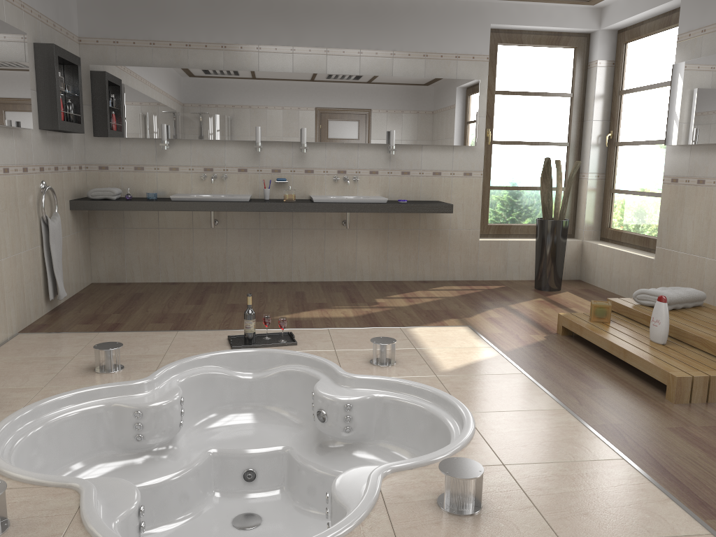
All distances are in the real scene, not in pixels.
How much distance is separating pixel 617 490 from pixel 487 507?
499 millimetres

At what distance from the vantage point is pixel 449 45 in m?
5.71

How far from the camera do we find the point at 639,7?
524cm

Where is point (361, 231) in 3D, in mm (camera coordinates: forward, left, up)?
(5892, -37, 349)

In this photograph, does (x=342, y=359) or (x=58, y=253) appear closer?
(x=342, y=359)

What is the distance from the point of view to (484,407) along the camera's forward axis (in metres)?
2.93

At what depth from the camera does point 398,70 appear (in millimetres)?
5685

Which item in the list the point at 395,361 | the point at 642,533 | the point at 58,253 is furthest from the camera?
the point at 58,253

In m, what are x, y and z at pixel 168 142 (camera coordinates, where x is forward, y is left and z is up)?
(5.39, 1.65, 1.10)

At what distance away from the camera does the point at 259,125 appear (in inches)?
217

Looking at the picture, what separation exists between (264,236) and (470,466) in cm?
403

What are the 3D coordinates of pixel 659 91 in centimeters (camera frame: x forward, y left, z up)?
(527, -256, 150)

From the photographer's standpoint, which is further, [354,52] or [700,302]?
[354,52]

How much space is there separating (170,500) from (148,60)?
12.7ft

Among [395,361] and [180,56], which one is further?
[180,56]

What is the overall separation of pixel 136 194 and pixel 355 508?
431 cm

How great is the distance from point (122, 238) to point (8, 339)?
6.24 ft

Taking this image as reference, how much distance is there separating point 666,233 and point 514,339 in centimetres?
178

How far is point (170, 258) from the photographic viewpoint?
5697 millimetres

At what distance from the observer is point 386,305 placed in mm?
4986

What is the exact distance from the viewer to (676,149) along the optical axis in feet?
15.6

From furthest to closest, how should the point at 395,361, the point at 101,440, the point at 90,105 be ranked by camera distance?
the point at 90,105
the point at 395,361
the point at 101,440

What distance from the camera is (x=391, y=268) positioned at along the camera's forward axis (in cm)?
600
